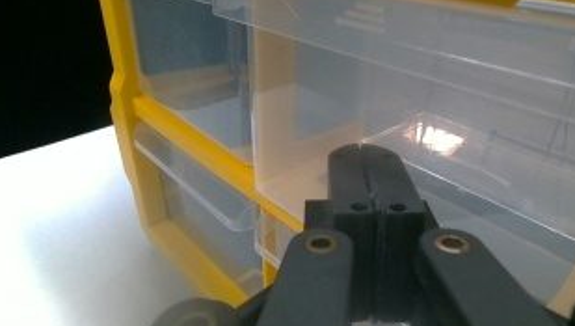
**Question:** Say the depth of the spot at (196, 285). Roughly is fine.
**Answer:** 25 centimeters

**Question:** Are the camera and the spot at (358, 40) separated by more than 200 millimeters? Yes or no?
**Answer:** no

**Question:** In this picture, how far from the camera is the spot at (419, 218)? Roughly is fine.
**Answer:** 8 centimeters

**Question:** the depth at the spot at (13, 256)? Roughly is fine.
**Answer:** 31 centimeters

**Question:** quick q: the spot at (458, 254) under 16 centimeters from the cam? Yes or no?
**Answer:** yes

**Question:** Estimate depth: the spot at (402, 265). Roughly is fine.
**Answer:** 9 centimeters

